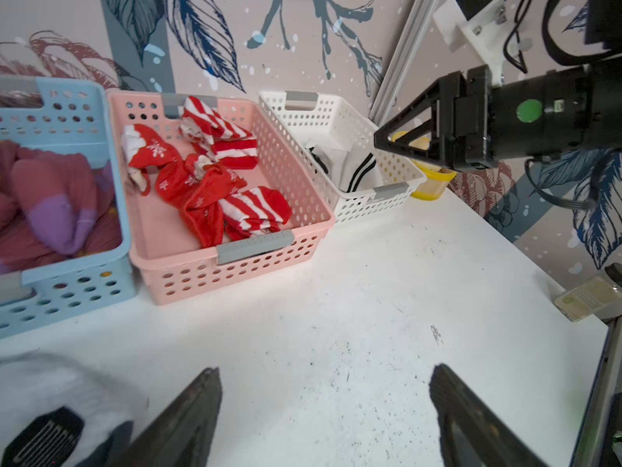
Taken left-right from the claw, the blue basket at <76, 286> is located 20.4 cm to the left.
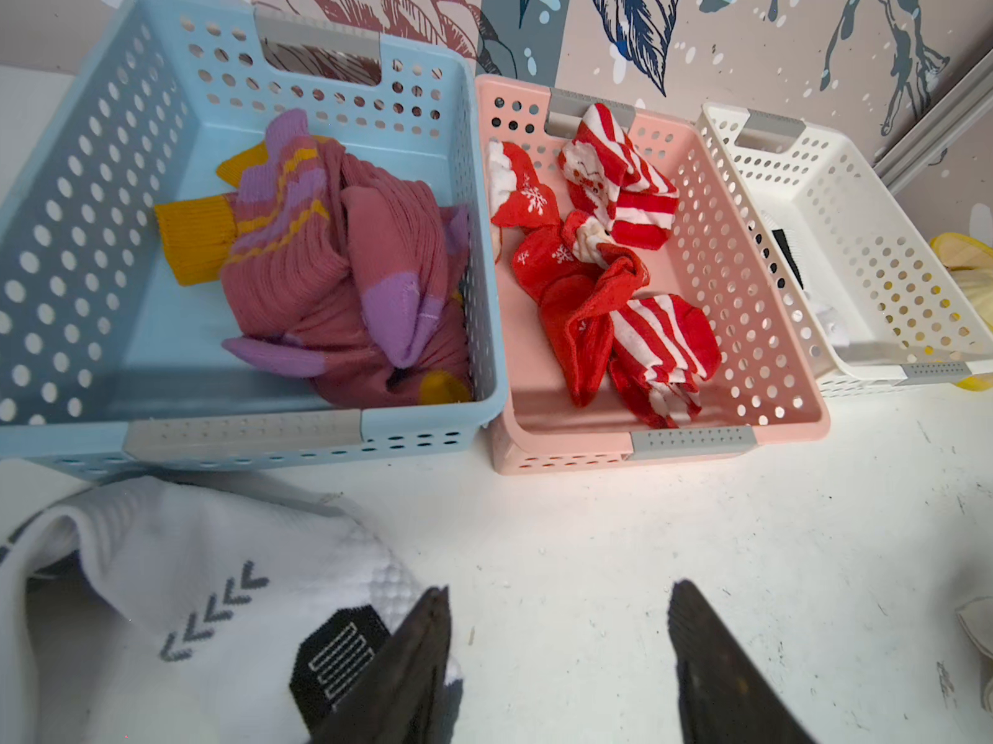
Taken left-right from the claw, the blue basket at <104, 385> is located 23.9 cm to the left.
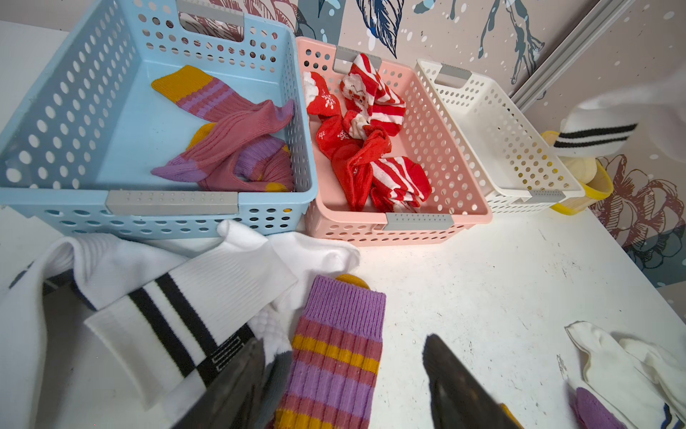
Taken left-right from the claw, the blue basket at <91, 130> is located 24.4 cm to the left.
